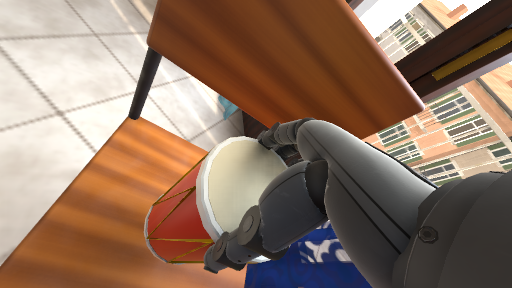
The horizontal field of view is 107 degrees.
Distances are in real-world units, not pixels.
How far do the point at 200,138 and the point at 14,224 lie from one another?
0.663 m

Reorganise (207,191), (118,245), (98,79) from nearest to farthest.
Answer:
(207,191)
(118,245)
(98,79)

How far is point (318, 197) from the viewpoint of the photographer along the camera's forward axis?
3.17 inches

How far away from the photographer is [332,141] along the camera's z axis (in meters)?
0.092

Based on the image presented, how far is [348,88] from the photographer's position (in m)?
0.255

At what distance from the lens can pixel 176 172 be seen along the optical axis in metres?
0.396

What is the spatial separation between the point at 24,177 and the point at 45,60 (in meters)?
0.471

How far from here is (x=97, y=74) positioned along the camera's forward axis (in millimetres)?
832

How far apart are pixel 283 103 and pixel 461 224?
0.862 ft

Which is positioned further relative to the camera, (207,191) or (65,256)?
(65,256)

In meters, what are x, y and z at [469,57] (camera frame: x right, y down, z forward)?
(0.519, -0.210, 0.462)

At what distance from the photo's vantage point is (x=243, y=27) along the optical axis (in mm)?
216

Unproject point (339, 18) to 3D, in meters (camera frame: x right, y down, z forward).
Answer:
(0.087, -0.130, 0.197)

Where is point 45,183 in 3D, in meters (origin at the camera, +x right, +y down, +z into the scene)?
(-0.652, 0.122, 0.588)

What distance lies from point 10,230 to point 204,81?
705mm

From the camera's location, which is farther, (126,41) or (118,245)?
(126,41)

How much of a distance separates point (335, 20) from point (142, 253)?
1.369ft

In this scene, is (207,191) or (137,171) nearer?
(207,191)

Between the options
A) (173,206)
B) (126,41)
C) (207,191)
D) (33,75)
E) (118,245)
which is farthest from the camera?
(126,41)

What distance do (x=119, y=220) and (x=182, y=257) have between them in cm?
16.8

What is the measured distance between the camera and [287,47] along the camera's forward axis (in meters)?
0.226

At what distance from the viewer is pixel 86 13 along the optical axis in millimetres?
929

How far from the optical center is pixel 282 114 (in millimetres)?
306
